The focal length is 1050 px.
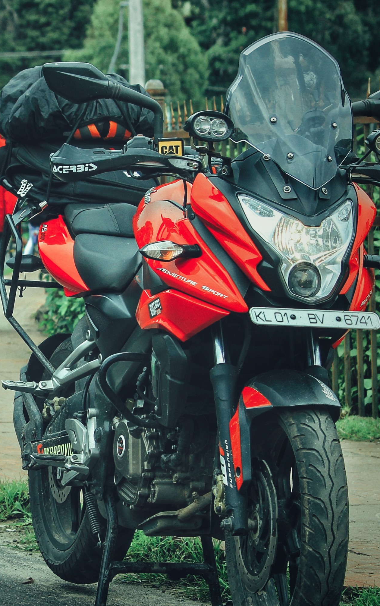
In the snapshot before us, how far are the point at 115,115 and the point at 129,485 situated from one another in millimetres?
1709

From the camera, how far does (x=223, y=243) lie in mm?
3071

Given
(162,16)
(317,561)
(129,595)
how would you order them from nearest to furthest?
(317,561), (129,595), (162,16)

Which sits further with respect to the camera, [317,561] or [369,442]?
[369,442]

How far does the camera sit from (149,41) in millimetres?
43229

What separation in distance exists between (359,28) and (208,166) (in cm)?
4653

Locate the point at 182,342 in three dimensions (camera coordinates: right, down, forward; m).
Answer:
(-0.02, 0.12, 3.25)

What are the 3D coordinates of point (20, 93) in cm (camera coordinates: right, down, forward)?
(-74, -92, 461)

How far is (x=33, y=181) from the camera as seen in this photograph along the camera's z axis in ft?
14.8

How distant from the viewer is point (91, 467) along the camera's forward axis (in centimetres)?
381

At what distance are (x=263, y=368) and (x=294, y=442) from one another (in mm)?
455

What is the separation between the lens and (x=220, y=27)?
158 feet

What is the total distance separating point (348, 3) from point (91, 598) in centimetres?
4663

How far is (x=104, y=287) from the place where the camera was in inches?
152

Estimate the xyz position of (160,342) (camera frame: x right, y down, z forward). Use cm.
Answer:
(-9, 13, 334)

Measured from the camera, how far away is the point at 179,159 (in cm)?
323

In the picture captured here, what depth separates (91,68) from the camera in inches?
128

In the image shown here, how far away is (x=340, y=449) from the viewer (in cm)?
293

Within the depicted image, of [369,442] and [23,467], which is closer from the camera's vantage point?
[23,467]

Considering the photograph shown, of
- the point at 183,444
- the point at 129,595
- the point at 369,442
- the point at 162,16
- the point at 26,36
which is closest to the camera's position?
the point at 183,444

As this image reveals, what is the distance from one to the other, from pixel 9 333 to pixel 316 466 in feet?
26.8

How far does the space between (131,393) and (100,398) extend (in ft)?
0.59

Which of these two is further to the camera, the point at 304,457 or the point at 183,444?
the point at 183,444
